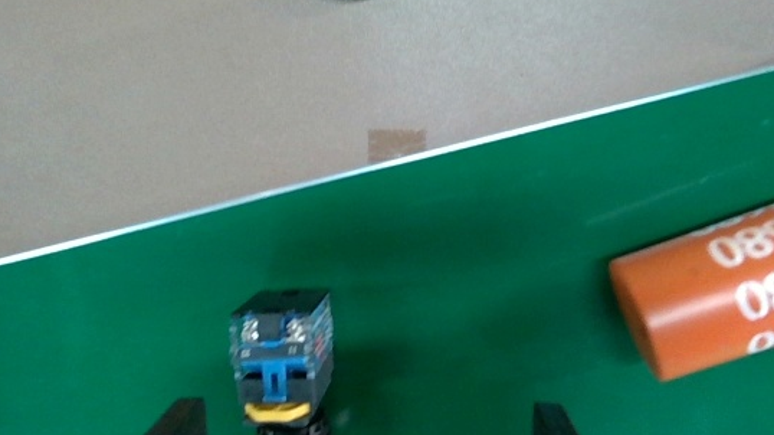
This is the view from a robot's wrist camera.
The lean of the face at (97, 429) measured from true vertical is 90°.
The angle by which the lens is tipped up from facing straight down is 13°.
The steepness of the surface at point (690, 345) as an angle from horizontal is 11°.
